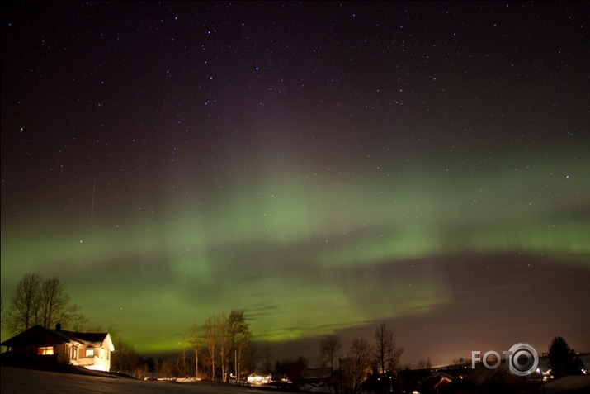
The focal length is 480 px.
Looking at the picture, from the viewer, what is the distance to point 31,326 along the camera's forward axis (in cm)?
5875

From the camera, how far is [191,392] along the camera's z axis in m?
30.1

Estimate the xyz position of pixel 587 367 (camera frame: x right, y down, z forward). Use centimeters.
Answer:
(4685, 2719, 7688)

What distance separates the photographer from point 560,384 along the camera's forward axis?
35.7 metres

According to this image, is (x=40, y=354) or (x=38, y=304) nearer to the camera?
(x=40, y=354)

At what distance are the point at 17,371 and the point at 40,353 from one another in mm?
24529

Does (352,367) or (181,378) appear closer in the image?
(181,378)

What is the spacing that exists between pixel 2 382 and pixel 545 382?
48.2 meters

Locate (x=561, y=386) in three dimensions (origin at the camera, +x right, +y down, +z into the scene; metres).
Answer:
(19.41, 13.82, 35.00)

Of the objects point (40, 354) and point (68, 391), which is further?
point (40, 354)

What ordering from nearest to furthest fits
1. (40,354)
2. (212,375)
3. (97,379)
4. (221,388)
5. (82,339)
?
(97,379), (221,388), (40,354), (82,339), (212,375)

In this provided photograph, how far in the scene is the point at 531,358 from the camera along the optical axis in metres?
49.3

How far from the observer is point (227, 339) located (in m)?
79.6

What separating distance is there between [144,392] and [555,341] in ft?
205

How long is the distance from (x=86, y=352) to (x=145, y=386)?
3382cm

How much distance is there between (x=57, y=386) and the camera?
24.1 meters

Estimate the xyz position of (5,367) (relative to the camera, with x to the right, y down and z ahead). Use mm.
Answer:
(-20093, 11849, 33344)

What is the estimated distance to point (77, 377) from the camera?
32.7m

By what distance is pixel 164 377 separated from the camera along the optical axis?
7125cm

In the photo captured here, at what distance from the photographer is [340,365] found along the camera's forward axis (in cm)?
7925

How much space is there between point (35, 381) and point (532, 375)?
1919 inches

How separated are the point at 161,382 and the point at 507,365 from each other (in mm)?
44551

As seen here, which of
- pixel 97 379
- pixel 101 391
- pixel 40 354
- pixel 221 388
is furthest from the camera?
pixel 40 354
